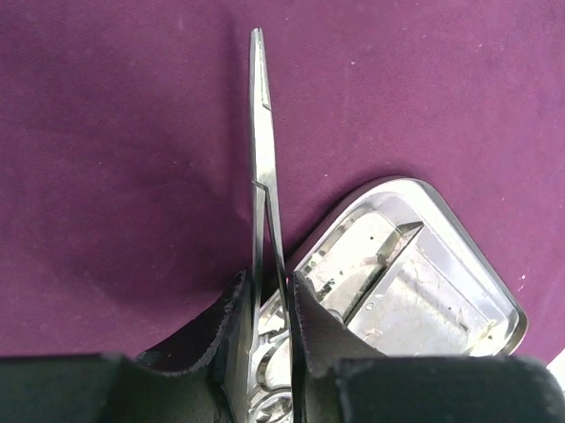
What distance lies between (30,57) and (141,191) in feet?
0.143

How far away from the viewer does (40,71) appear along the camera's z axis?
91 mm

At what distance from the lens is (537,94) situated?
172 mm

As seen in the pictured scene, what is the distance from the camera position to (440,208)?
17.7 centimetres

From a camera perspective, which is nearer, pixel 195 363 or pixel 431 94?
pixel 195 363

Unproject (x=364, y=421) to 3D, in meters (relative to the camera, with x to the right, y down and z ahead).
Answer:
(0.007, 0.017, 0.030)

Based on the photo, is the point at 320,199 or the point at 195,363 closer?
the point at 195,363

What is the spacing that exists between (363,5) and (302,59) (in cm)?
2.6

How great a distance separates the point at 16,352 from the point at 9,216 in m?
0.050

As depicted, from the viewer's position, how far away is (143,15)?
95 millimetres

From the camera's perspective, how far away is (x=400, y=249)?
0.588 ft

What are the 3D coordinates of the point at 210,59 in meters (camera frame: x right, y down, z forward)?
(-0.020, -0.043, 0.106)

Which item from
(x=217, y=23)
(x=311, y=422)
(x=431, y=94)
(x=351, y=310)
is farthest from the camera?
(x=351, y=310)

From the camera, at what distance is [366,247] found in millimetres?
169

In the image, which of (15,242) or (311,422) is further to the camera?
(15,242)

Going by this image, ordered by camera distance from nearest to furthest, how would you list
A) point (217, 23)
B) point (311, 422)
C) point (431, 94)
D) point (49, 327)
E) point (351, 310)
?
1. point (311, 422)
2. point (217, 23)
3. point (49, 327)
4. point (431, 94)
5. point (351, 310)

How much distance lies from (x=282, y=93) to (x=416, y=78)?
0.182 feet

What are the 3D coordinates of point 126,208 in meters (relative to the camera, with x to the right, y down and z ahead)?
(-0.048, -0.001, 0.116)

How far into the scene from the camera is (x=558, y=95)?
17.9cm

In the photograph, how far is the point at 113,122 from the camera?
0.338 ft

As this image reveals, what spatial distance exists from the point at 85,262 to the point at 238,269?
5.3 cm

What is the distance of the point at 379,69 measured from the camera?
5.12 inches
